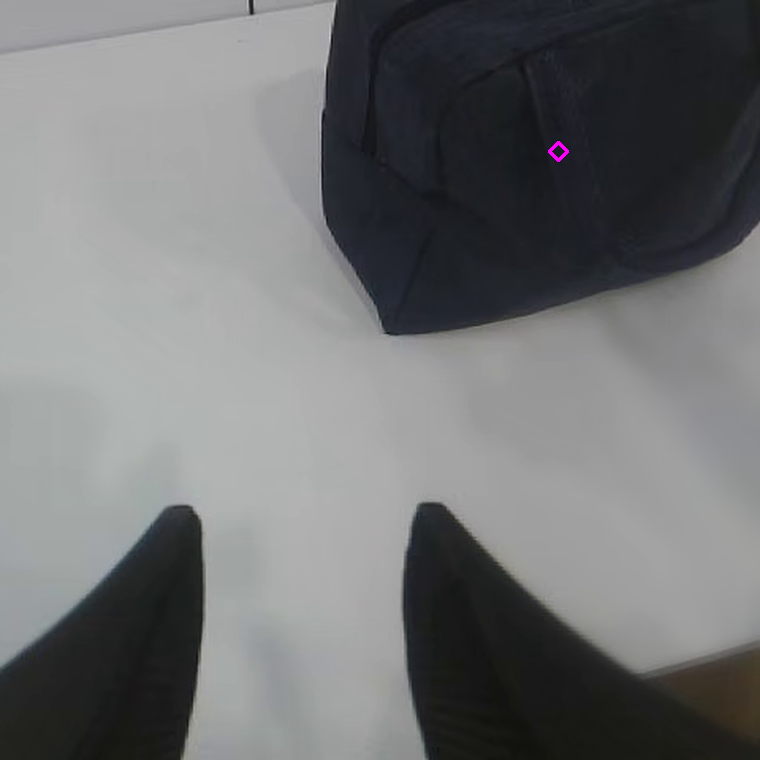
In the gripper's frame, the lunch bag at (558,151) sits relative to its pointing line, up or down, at 3.5 cm up.
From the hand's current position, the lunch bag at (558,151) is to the right.
